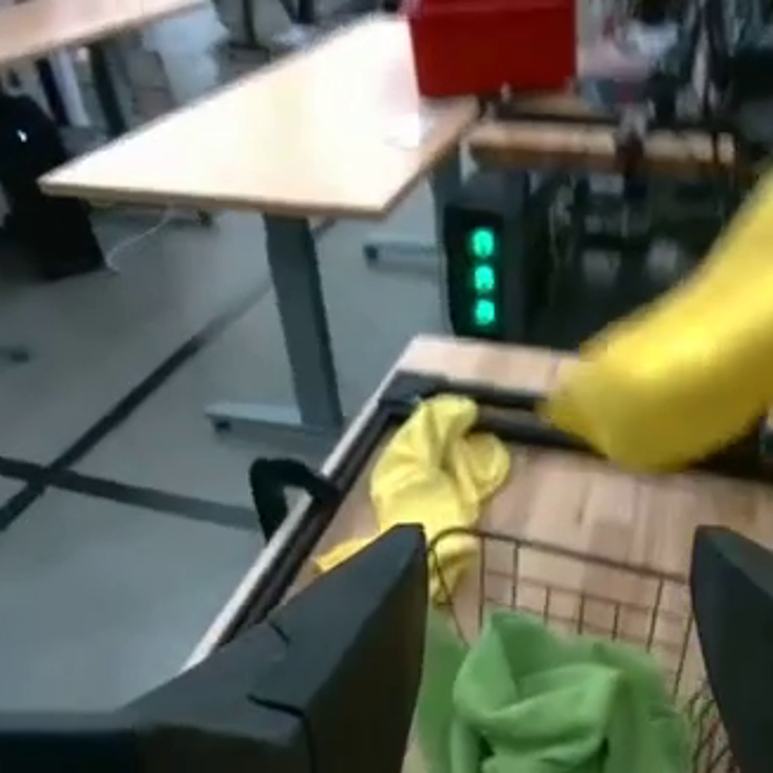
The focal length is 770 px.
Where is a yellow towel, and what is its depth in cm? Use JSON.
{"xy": [443, 464], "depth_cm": 76.1}
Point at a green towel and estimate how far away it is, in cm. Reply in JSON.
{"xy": [549, 722], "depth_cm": 45.0}
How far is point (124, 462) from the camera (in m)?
2.18
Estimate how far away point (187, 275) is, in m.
3.14
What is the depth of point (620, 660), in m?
0.53
